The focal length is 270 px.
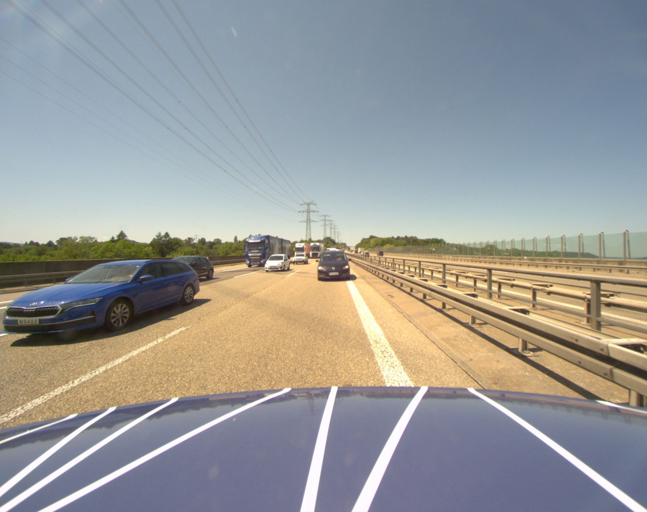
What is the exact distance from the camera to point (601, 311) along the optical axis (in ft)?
14.2

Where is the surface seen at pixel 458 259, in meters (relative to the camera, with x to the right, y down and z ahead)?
(26.52, 0.66, 50.95)

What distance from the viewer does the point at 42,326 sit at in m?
4.90

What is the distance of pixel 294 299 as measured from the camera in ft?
31.3

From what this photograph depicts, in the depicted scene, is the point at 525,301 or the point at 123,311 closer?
the point at 123,311

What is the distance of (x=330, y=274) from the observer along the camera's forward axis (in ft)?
44.8

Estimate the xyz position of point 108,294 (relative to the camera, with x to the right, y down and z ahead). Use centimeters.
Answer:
(-447, 79, 577)

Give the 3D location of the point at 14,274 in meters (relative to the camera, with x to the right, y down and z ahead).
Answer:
(-15.99, 0.96, 14.55)

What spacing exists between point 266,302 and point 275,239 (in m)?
28.6

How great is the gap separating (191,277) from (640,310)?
34.8 ft

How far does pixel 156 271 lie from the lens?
7.29 meters

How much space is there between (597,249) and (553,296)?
1055 inches

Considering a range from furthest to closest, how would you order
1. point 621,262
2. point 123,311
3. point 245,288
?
point 621,262, point 245,288, point 123,311

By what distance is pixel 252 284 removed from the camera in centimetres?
1442

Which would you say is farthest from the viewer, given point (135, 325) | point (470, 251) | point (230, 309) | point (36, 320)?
point (470, 251)

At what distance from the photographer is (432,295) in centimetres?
569

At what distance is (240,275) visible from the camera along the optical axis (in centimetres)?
2149

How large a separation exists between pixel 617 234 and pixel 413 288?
26958 mm

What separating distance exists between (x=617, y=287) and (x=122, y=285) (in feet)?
66.5

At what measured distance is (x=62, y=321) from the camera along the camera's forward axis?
194 inches

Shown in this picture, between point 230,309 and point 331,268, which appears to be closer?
point 230,309

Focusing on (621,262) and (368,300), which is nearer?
(368,300)

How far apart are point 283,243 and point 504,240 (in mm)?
32673
